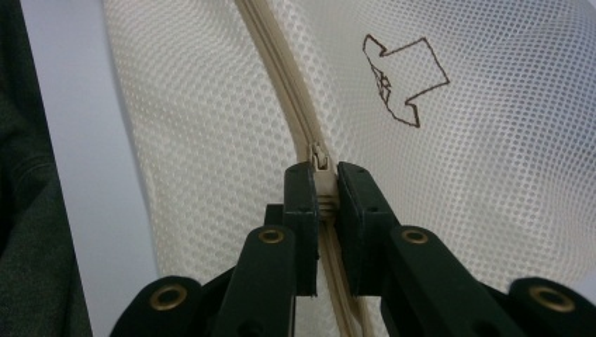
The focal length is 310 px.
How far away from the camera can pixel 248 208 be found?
4.12 inches

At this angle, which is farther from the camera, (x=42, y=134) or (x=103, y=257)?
(x=42, y=134)

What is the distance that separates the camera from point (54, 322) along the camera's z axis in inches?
7.06

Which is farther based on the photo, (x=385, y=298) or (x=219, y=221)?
(x=219, y=221)

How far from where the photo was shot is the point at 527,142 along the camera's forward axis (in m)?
0.18

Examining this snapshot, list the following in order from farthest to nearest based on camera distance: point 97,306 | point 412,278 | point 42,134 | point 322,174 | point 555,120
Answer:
1. point 42,134
2. point 555,120
3. point 97,306
4. point 322,174
5. point 412,278

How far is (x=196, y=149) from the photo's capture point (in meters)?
0.11

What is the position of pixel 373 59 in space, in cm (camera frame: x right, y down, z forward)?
(4.9, -7.0, 19.6)

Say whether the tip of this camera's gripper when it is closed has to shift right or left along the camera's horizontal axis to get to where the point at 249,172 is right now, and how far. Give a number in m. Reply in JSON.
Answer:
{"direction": "left", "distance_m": 0.025}

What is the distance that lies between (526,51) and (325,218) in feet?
0.63

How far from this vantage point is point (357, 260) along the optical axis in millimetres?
75

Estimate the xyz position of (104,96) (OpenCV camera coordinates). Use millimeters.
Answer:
(-108, -40, 170)

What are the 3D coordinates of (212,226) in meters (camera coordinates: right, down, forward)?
(-0.030, 0.021, 0.107)

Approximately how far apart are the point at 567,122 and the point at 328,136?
0.555 feet

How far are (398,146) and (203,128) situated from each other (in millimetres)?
118

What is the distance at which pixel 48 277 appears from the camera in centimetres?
19.4

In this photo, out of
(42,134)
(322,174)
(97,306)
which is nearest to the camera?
(322,174)

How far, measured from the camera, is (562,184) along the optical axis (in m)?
0.18

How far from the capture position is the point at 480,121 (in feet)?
0.61

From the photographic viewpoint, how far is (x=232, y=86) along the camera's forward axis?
0.357 ft

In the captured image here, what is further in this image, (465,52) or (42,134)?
(42,134)

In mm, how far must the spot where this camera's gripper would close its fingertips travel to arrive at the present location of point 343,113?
31

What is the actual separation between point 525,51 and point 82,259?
28.2cm

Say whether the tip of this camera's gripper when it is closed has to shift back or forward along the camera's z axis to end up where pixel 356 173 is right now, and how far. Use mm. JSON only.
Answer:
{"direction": "back", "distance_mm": 22}

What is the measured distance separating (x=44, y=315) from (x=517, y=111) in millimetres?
311

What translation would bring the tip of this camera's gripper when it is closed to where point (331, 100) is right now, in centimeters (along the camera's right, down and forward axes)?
(0.3, -3.1, 0.0)

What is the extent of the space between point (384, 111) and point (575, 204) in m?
0.12
